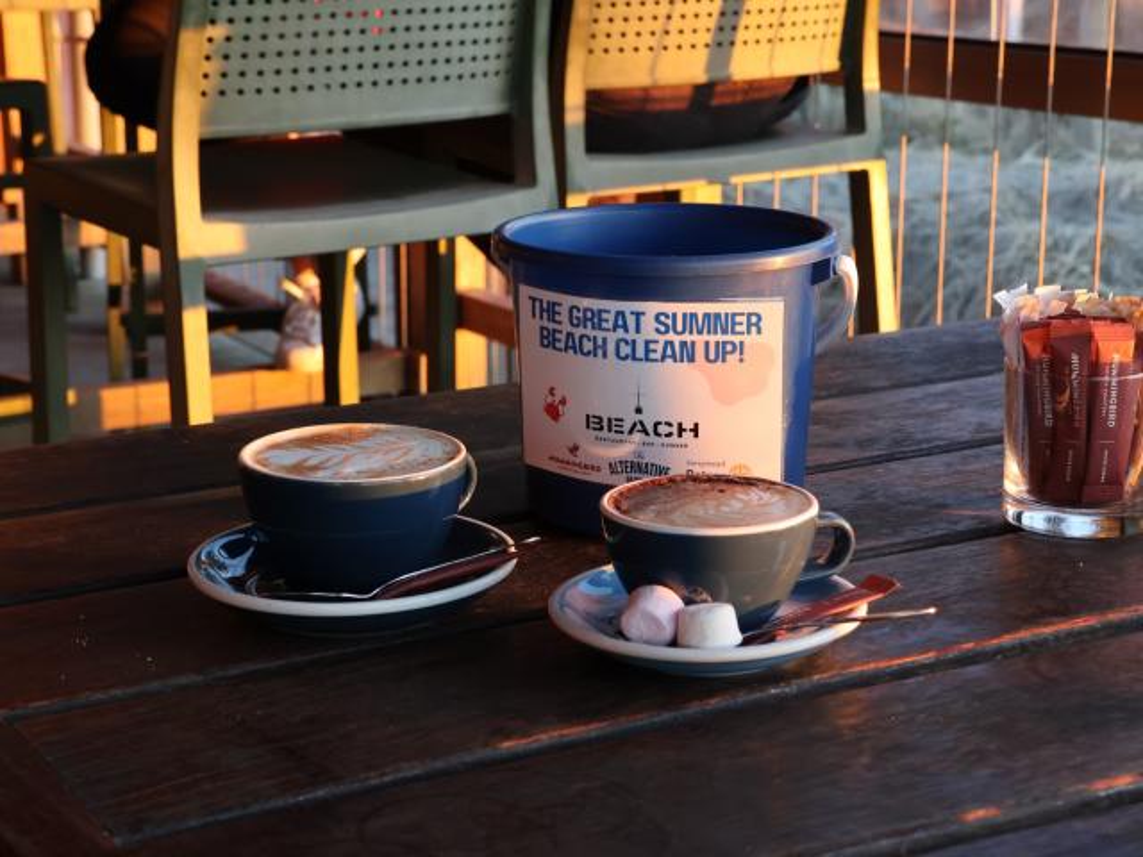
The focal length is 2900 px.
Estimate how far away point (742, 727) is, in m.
1.300
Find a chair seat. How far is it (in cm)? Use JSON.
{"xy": [268, 197], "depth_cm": 288.3}
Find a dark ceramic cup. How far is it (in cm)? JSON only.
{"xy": [720, 540], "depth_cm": 134.9}
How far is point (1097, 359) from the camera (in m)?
1.571
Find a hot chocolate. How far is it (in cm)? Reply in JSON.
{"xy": [356, 452], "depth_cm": 146.8}
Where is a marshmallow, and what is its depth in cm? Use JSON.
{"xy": [709, 625], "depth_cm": 134.2}
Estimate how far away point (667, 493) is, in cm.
141.8
